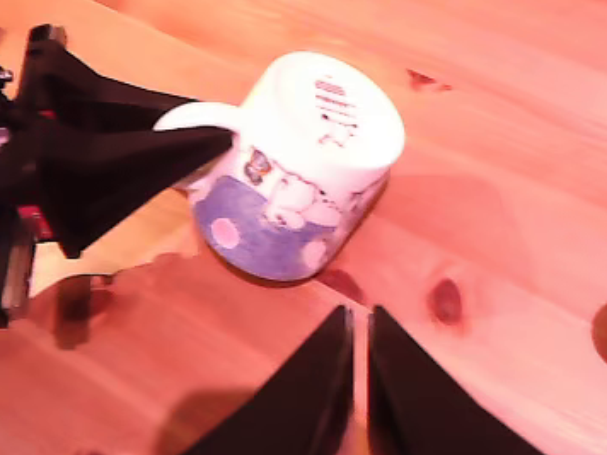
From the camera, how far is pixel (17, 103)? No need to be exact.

33 cm

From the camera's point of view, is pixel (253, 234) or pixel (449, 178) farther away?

pixel (449, 178)

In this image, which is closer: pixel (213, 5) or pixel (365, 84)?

pixel (365, 84)

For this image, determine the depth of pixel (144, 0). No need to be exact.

51 cm

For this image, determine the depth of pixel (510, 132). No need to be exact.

42 cm

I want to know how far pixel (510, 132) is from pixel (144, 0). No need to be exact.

26 cm

